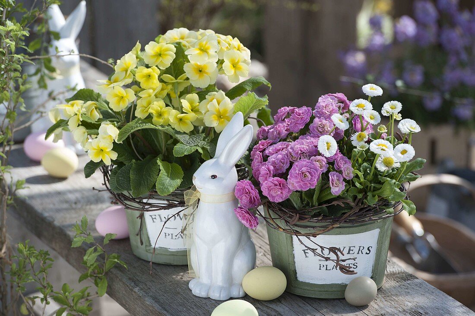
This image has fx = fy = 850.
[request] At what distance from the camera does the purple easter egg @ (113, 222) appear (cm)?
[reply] 114.8
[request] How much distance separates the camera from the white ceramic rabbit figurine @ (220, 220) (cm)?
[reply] 98.1
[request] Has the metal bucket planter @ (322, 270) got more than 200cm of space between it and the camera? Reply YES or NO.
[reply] NO
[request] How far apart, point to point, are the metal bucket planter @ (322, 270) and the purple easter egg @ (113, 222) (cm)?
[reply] 31.7
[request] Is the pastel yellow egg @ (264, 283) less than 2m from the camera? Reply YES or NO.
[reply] YES
